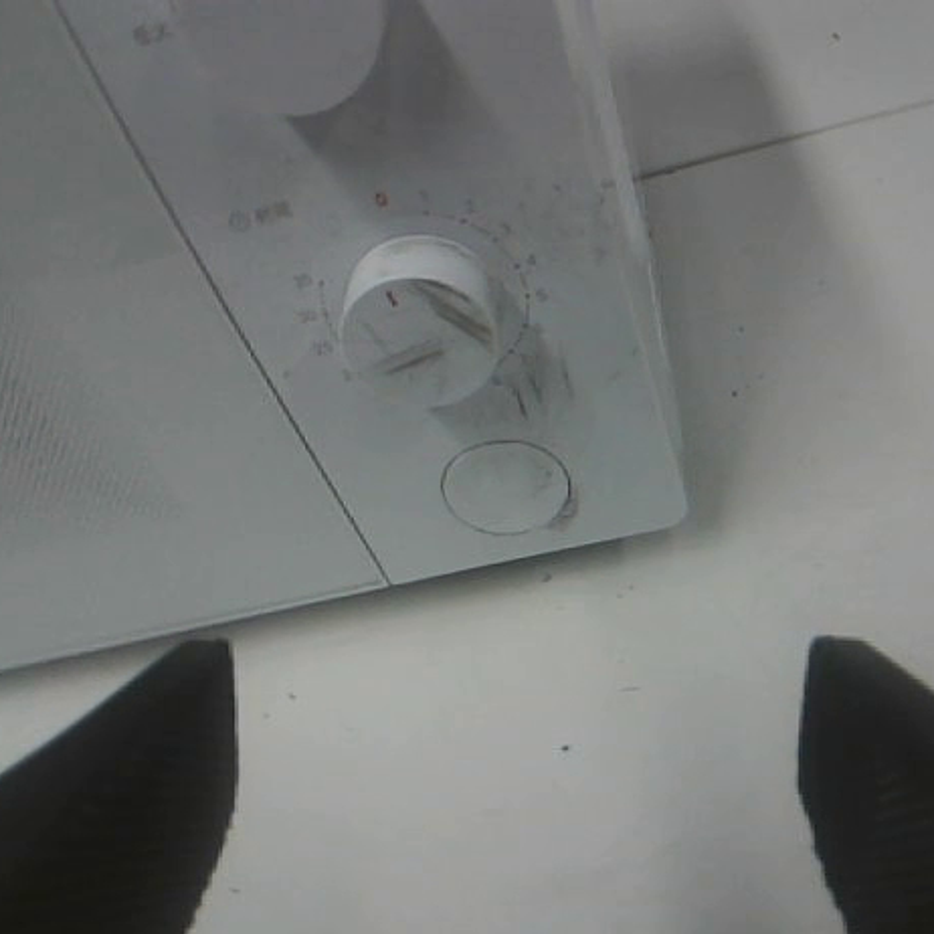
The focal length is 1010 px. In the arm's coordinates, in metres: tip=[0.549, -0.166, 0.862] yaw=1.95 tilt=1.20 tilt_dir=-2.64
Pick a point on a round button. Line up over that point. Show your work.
Round button: at (506, 486)
Spot straight below the gripper: below the picture
Offset right in the picture ≈ -0.028 m
Offset up in the picture ≈ 0.129 m
Picture right, in the arm's axes = (cos(yaw), sin(yaw)) = (cos(1.95), sin(1.95)) = (-0.370, 0.929)
Picture up, in the arm's axes = (-sin(yaw), cos(yaw)) = (-0.929, -0.370)
Move = offset right * picture right + offset up * picture up = -0.028 * (-0.370, 0.929) + 0.129 * (-0.929, -0.370) = (-0.109, -0.074) m
Target = tip + move = (0.549, -0.166) + (-0.109, -0.074) = (0.440, -0.240) m
Length of the move = sqrt((-0.109)^2 + (-0.074)^2) = 0.132 m
Lined up to begin with (within 0.02 m)? 0.132 >= 0.02, so no
